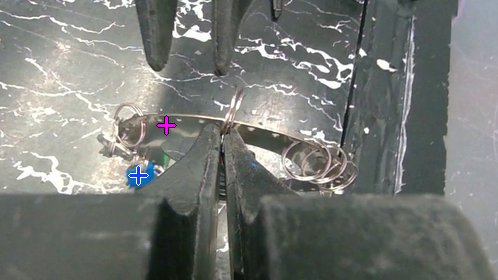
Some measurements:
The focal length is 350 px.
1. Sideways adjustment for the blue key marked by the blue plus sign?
Left 7.7 cm
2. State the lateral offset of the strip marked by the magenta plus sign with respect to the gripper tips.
Left 5.6 cm
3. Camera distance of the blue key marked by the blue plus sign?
31.1 cm
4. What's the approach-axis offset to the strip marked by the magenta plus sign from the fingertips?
10.6 cm
